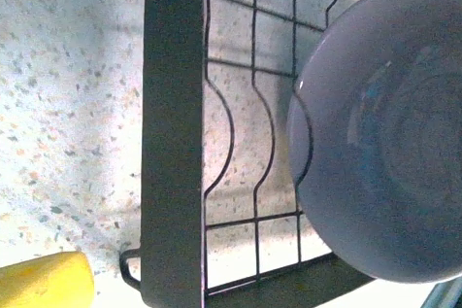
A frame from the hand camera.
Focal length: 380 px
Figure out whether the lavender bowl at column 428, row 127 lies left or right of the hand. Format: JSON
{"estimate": "right"}
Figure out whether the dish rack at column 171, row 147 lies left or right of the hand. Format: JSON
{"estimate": "left"}
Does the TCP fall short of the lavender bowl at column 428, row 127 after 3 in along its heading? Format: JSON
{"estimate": true}
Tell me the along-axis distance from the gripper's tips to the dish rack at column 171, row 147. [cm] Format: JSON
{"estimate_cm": 6.4}
